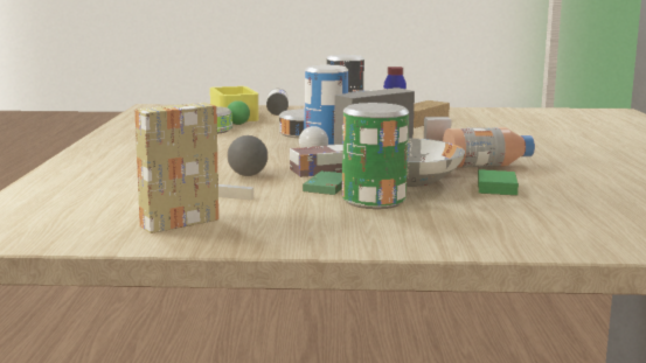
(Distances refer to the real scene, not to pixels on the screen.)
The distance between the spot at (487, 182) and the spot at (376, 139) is 17 cm.
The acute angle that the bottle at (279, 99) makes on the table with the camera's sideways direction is 87°.
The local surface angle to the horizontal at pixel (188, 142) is 90°.
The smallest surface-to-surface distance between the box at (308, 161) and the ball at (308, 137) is 5 cm.
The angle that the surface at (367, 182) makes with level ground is 90°.
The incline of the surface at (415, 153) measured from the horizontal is 49°.
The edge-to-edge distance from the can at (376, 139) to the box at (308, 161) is 9 cm.
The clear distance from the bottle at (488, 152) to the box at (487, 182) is 5 cm.
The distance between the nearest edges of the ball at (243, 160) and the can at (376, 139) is 13 cm.
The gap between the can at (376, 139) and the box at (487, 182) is 10 cm.
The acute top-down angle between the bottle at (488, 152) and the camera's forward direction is 81°.
